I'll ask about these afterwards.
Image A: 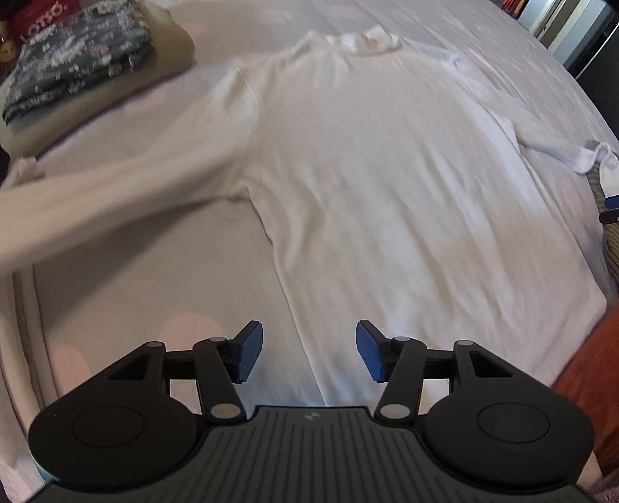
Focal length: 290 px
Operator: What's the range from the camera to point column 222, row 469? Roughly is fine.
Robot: 0.04 meters
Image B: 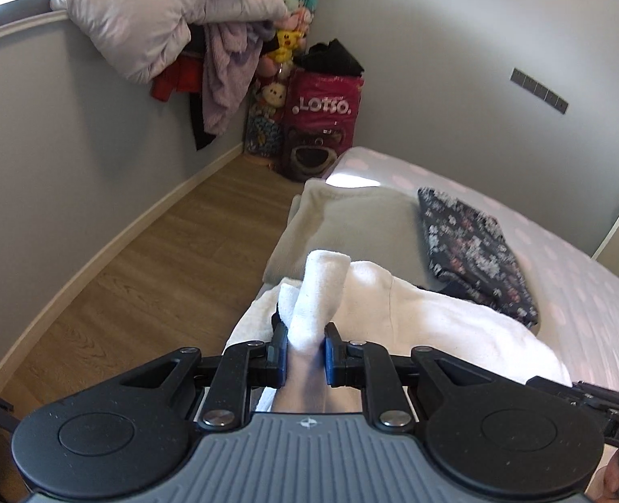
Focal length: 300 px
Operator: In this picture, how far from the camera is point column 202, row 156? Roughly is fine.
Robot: 1.41 meters
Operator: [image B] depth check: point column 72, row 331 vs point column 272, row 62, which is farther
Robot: point column 272, row 62
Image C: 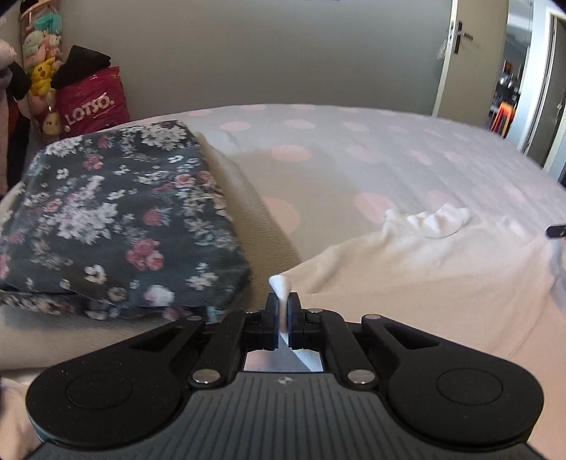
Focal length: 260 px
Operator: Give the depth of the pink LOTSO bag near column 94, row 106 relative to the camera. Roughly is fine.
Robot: 0.93 meters
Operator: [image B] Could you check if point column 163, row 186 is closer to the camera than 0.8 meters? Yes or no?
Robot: no
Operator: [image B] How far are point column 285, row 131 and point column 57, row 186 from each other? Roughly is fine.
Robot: 1.23 meters
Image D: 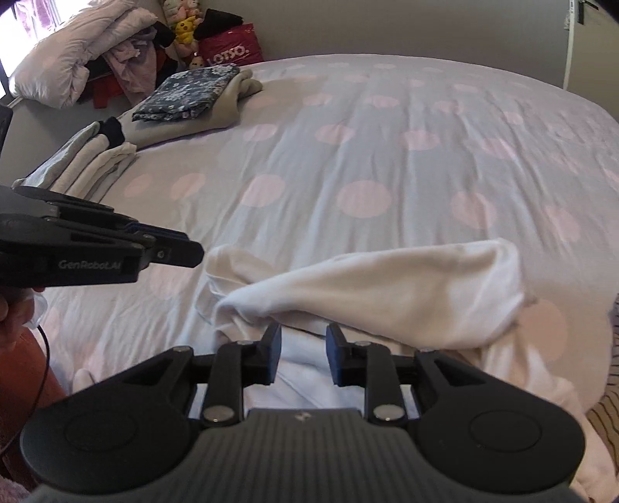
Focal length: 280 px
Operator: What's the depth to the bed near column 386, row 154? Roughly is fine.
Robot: 0.42 meters
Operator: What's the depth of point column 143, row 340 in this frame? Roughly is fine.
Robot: 0.29 meters
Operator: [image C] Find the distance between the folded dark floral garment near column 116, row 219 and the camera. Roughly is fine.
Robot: 0.18 meters
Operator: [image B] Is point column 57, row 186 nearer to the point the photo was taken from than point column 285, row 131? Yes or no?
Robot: yes
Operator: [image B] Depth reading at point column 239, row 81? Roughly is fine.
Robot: 1.05 meters
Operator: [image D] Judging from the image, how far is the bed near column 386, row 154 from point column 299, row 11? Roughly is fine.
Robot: 1.63 meters
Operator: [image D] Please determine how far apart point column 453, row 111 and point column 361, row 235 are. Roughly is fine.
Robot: 0.42 meters
